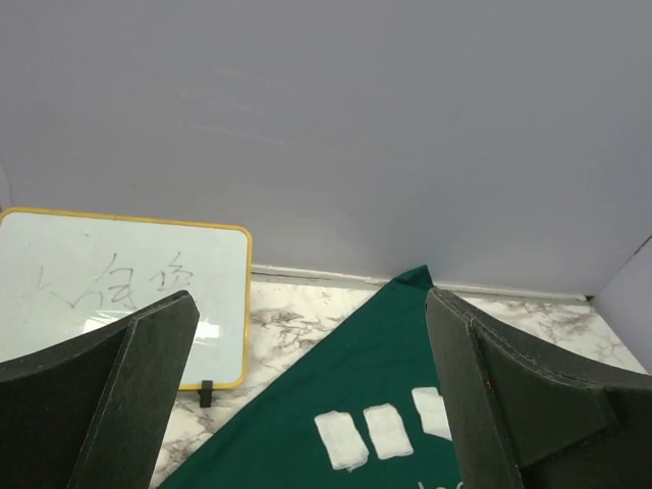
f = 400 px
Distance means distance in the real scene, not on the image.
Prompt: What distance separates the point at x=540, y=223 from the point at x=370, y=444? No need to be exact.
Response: 51cm

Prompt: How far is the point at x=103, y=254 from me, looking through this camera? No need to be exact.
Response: 49cm

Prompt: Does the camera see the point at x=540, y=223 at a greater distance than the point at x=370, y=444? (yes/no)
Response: yes

